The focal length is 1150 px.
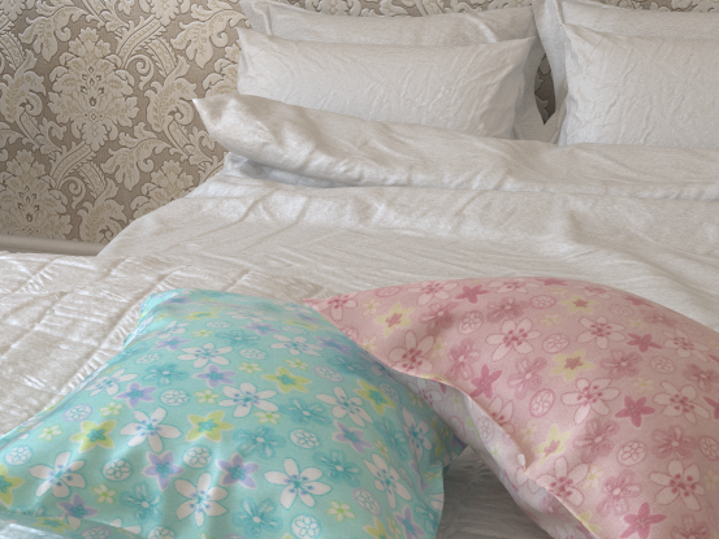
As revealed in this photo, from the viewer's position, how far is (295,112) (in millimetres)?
1918

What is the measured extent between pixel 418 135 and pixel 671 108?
408mm

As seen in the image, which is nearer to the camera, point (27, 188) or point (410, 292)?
point (410, 292)

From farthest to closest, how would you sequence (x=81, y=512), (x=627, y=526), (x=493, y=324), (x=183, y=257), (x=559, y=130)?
(x=559, y=130) > (x=183, y=257) > (x=493, y=324) > (x=81, y=512) > (x=627, y=526)

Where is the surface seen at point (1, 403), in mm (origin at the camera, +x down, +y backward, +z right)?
(128, -1073, -341)

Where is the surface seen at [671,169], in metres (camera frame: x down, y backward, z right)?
(-0.15, -1.78, 0.47)

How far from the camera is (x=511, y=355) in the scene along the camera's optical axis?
0.86m

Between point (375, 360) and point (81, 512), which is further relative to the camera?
point (375, 360)

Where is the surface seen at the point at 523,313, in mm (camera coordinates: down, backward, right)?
(33, -887, 123)

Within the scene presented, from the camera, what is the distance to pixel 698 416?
0.82m

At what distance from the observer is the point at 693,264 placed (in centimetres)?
154

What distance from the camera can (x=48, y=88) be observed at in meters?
2.54

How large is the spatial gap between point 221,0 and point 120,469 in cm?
173

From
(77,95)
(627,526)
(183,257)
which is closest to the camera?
(627,526)

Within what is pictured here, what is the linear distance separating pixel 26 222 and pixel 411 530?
80.9 inches

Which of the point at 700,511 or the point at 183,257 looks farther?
the point at 183,257

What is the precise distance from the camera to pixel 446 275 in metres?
1.52

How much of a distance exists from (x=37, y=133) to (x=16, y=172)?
117mm

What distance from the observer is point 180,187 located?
2.54m

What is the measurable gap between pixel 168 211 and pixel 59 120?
945 mm

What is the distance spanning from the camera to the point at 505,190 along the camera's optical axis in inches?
69.4

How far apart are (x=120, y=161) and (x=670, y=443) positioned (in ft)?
6.40

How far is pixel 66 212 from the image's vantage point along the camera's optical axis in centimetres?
263
